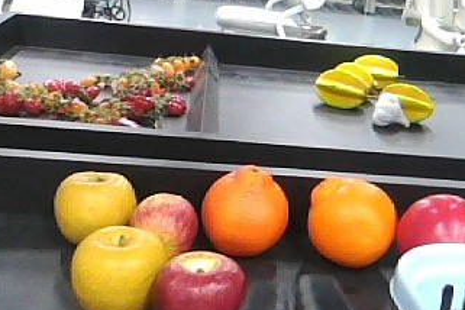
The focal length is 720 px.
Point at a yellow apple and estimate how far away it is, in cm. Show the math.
Location: (94, 200)
Endpoints: (55, 216), (131, 186)
Span in the image = √((131 − 55)² + (216 − 186)²) = 82 px
Physical span ≈ 7.8 cm
Distance = focal length × physical span ÷ span in the image = 720 × 7.8 ÷ 82 = 68.5 cm
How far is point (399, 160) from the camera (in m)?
0.92
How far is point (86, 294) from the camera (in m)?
0.59
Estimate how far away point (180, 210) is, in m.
0.70
